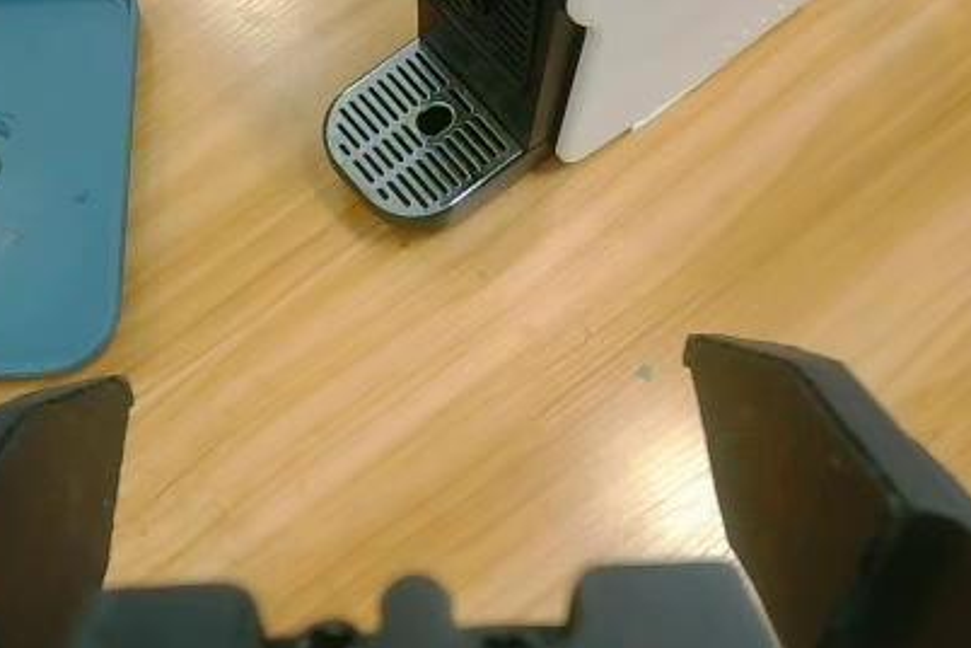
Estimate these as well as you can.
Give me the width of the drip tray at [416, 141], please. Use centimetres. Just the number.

7.3

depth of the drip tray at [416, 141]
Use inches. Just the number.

13.7

